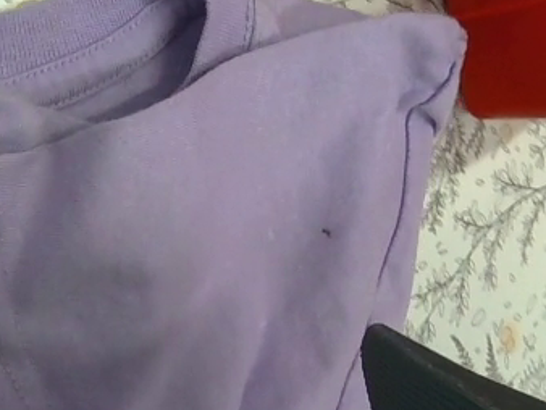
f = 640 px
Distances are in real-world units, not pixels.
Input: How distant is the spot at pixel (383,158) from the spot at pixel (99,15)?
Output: I'd say 10 centimeters.
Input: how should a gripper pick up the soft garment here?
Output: pinch a fold of the fabric
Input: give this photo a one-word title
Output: laundry
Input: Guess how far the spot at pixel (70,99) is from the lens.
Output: Its depth is about 16 centimeters.
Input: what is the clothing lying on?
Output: a white surface with a plant pattern
